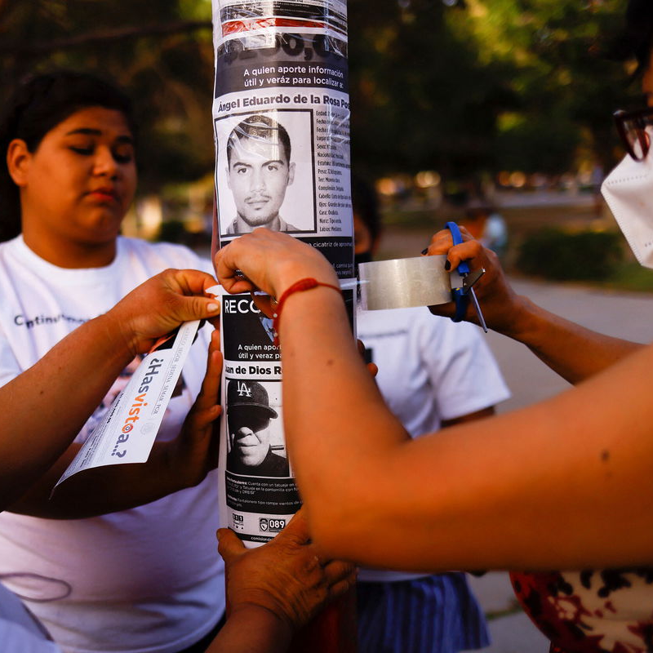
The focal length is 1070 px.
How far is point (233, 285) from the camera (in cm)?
96.9
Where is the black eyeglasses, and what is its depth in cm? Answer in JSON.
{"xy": [641, 122], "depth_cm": 96.3}
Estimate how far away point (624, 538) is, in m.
0.792
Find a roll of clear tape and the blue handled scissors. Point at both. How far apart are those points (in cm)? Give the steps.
Roll of clear tape: at (404, 283), depth ≈ 99.6 cm
Blue handled scissors: at (464, 283), depth ≈ 105.2 cm
Difference in the image plane ≈ 6.8 cm
Depth difference = 105.2 − 99.6 = 5.6 cm
Straight-line distance = √(difference in the image plane² + depth difference²) = √(6.8² + 5.6²) = 8.8 cm
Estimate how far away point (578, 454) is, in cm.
77.5
